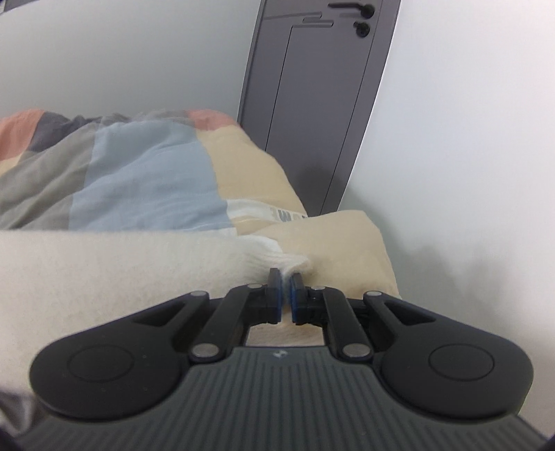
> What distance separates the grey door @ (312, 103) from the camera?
86.8 centimetres
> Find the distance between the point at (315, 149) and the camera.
88.6 centimetres
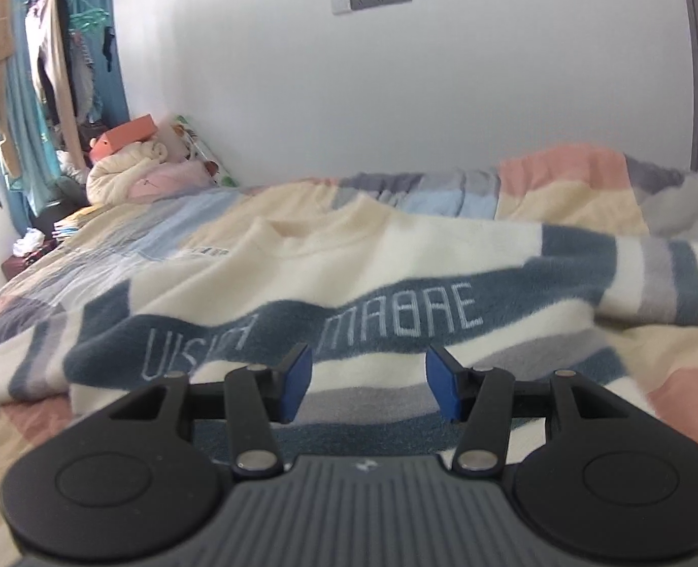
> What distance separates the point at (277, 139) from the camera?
171.8 centimetres
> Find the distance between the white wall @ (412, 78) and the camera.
137.7 centimetres
